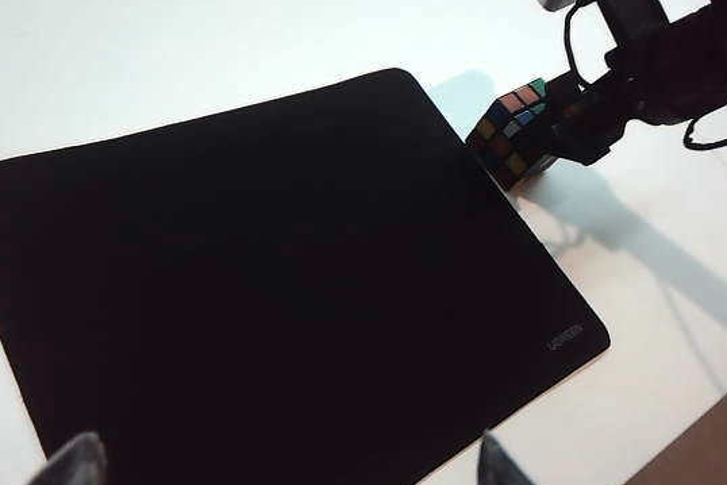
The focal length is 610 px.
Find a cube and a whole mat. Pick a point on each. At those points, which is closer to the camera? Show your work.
Cube: pixel (511, 134), depth ≈ 47.5 cm
Whole mat: pixel (269, 292), depth ≈ 39.3 cm
Depths: 39.3 < 47.5
Closer to the camera: whole mat
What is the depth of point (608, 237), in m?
0.52
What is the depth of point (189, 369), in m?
0.35
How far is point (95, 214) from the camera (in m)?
0.39
